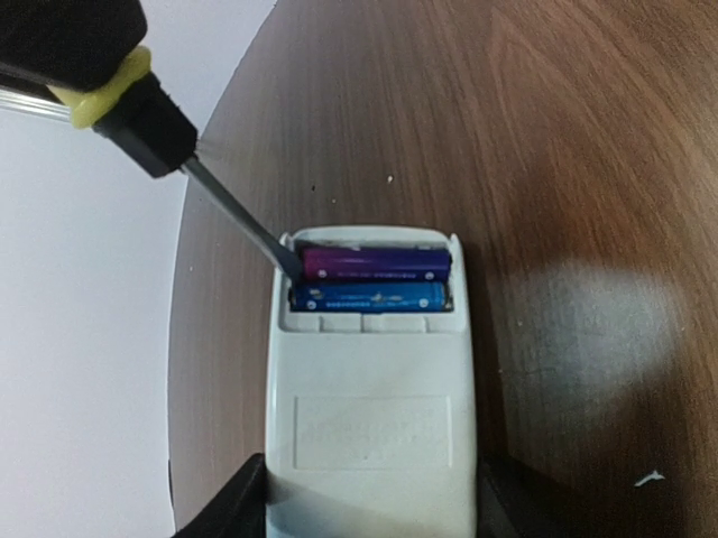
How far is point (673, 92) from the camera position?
0.064 m

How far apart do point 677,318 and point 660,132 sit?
4.5 centimetres

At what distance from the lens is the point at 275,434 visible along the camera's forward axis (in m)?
0.084

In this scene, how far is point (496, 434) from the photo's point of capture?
0.094 metres

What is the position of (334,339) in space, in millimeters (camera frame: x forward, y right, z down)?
(94, -8, 15)

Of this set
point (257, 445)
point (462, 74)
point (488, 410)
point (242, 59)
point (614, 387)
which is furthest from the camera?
point (242, 59)

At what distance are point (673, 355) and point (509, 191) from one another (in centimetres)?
6.4

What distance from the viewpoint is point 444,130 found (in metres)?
0.129

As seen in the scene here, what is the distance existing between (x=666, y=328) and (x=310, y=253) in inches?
3.63

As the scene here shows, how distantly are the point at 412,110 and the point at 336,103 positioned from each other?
75 mm

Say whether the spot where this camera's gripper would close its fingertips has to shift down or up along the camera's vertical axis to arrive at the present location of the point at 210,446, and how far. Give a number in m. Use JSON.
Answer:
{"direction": "down", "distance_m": 0.099}

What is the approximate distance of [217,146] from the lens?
486mm

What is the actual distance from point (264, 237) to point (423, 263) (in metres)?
0.043

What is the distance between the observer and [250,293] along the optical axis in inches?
10.13

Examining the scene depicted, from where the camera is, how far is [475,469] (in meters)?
0.082

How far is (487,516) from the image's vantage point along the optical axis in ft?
0.253

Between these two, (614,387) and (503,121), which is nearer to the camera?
(614,387)

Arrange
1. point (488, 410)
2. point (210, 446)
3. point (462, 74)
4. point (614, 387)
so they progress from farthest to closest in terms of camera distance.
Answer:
point (210, 446)
point (462, 74)
point (488, 410)
point (614, 387)

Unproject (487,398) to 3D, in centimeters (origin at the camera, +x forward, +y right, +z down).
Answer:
(9.9, 3.3, 3.3)

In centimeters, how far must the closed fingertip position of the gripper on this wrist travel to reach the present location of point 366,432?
1.9

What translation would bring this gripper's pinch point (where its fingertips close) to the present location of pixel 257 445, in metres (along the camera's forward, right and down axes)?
(0.123, -0.071, 0.052)

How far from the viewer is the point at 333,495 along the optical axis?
0.079 meters

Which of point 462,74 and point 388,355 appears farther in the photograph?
point 462,74

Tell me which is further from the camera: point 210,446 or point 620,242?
point 210,446

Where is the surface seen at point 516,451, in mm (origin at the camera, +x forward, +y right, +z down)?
(88, 39, 45)

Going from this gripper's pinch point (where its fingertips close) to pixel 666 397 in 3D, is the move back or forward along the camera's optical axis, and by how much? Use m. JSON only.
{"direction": "back", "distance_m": 0.032}

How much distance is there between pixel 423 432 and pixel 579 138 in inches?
3.41
